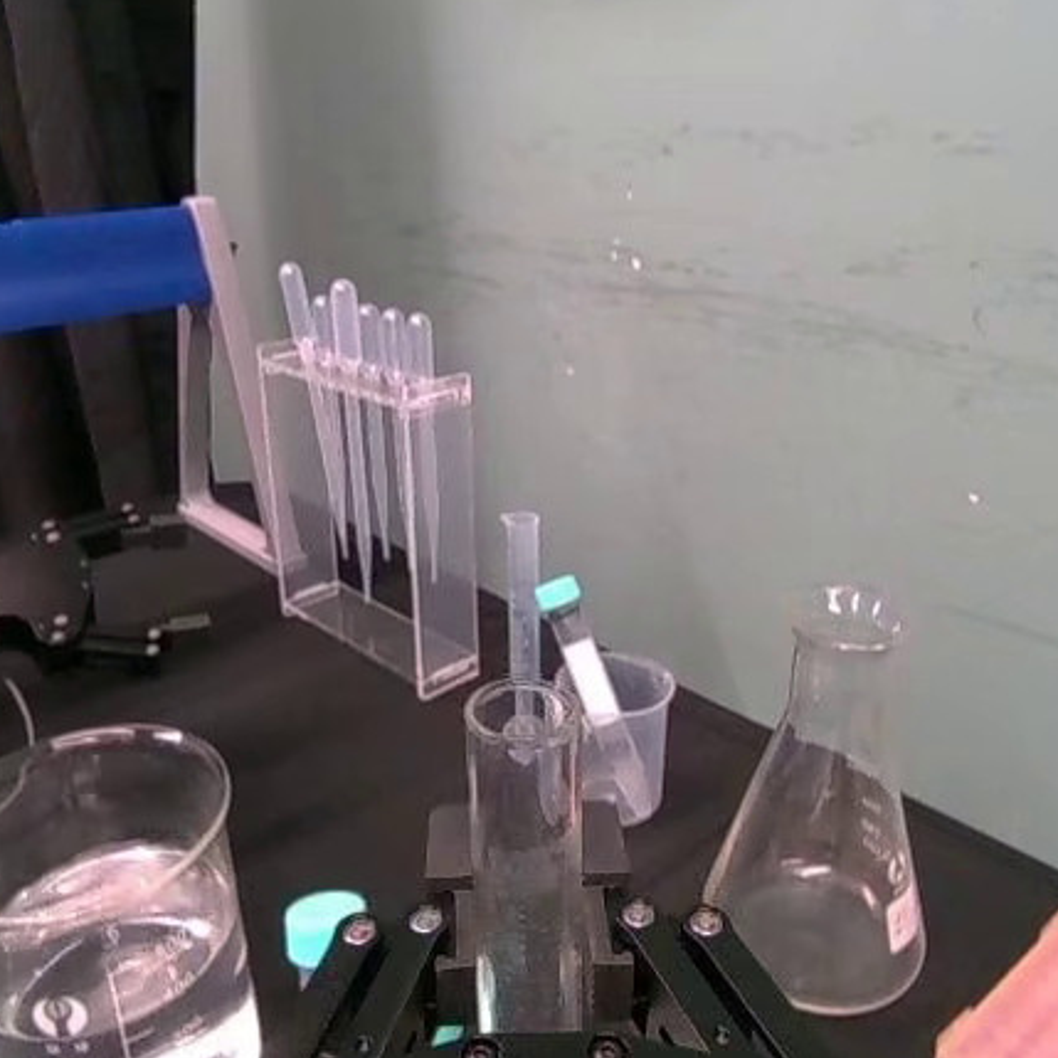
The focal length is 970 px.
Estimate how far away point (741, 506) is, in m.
0.851
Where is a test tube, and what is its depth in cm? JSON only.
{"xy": [524, 972], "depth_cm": 14.8}
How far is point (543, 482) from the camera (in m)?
1.049
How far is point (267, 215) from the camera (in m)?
1.381
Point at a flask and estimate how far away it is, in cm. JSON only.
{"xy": [815, 874], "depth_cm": 36.0}
